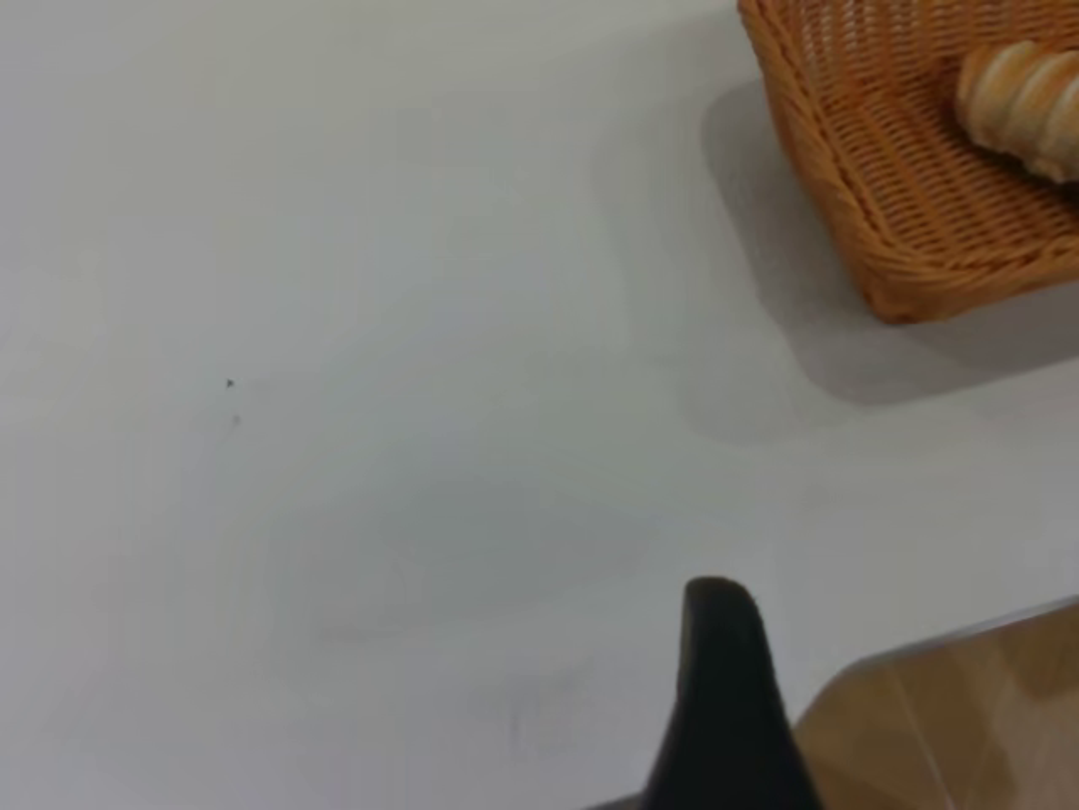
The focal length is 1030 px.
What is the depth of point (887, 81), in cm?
52.7
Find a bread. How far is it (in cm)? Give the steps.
Position in the image: (1019, 102)
Edge pixels: (1016, 43), (1016, 157)
Size in the image = 157 − 43 = 114 px
Actual size ≈ 5.2 cm
Depth = focal length × actual size / size in the image = 1030 × 5.2 / 114 = 47.0 cm
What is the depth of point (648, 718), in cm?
40.4
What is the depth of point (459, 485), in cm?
45.5
